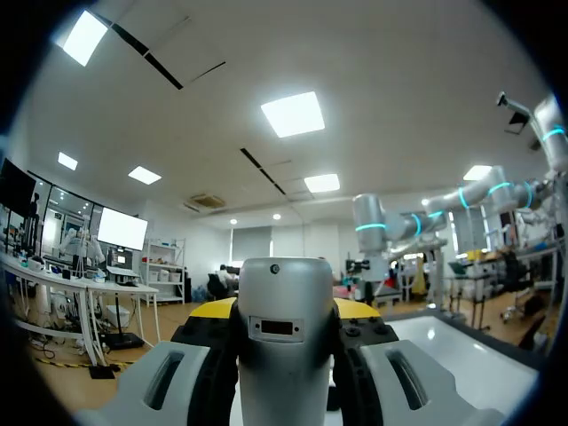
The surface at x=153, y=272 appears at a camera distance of 335.9cm.
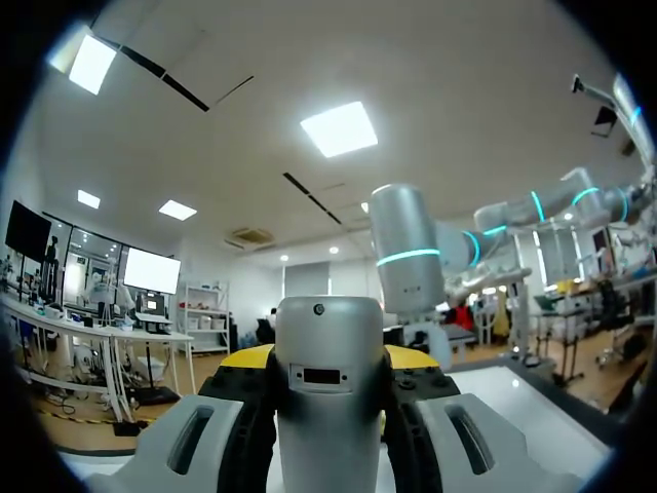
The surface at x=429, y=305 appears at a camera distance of 26.7cm.
